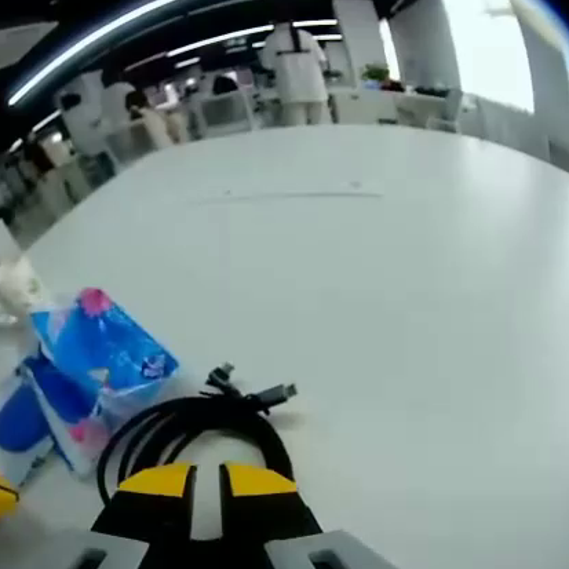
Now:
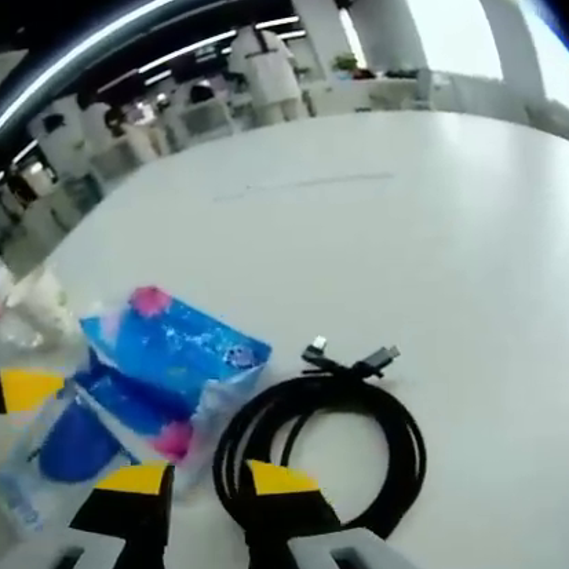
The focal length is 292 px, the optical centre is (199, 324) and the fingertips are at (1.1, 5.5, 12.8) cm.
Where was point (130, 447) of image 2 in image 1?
[56, 431]
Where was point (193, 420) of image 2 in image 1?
[91, 419]
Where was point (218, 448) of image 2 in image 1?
[106, 447]
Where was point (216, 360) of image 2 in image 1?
[131, 368]
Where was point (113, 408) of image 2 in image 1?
[50, 395]
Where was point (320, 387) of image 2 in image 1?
[213, 411]
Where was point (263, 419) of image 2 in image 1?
[160, 430]
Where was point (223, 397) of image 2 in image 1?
[119, 403]
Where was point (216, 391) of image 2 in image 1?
[112, 398]
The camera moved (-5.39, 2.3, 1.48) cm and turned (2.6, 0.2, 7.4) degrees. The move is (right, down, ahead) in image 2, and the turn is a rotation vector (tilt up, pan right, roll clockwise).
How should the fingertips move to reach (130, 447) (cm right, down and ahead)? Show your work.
Same point in image 1: (56, 431)
Lens distortion: too large to triangulate
Depth ≈ 17.3 cm
Right of the camera ≈ -4.5 cm
Down from the camera ≈ 7.9 cm
Offset = (right, down, depth) - fingertips = (-4.5, 7.9, 17.3) - (1.1, 5.5, 12.8) = (-5.6, 2.4, 4.5) cm
Between the fingers? no
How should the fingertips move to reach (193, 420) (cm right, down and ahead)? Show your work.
Same point in image 1: (91, 419)
Lens distortion: too large to triangulate
Depth ≈ 14.1 cm
Right of the camera ≈ -0.3 cm
Down from the camera ≈ 4.9 cm
Offset = (right, down, depth) - fingertips = (-0.3, 4.9, 14.1) - (1.1, 5.5, 12.8) = (-1.4, -0.6, 1.3) cm
Between the fingers? maybe
